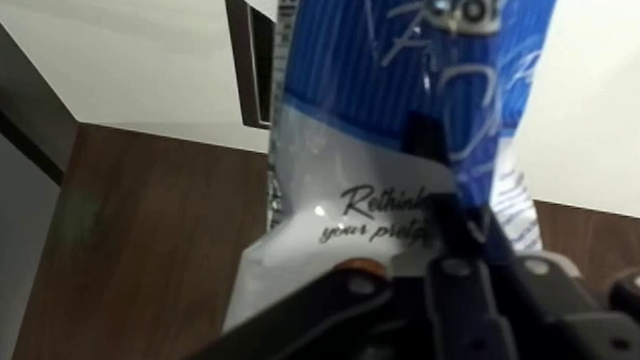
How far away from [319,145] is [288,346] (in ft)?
0.200

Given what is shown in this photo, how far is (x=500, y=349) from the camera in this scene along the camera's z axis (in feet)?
0.313

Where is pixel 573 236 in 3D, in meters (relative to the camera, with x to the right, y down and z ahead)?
(0.311, 0.069, 0.831)

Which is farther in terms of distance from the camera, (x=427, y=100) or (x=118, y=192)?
(x=118, y=192)

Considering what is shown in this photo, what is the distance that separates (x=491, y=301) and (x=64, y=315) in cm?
76.6

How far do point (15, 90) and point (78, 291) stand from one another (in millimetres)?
2760

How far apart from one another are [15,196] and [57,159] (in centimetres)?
53.1

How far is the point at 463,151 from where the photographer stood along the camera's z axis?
5.36 inches

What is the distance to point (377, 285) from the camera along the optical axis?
0.120 m

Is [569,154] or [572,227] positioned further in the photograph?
[572,227]

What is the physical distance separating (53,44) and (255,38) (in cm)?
19.9

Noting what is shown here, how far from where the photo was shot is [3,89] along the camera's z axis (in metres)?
3.264

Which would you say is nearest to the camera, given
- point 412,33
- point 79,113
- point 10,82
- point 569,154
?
point 412,33

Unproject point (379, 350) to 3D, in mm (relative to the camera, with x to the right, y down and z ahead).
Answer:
(11, 30, 122)

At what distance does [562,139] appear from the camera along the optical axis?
660 millimetres

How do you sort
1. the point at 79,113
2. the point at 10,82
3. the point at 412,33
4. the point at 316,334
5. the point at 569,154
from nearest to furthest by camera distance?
the point at 316,334 < the point at 412,33 < the point at 569,154 < the point at 79,113 < the point at 10,82

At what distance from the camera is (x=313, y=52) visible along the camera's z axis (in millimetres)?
149

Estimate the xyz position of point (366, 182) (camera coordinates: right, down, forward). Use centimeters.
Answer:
(1.1, 0.0, 15.3)

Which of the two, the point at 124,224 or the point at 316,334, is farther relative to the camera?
the point at 124,224

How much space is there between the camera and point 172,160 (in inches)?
32.40

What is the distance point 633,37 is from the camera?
1.511 feet

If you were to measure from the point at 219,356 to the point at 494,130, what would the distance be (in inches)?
2.76

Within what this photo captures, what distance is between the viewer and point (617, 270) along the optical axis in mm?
829
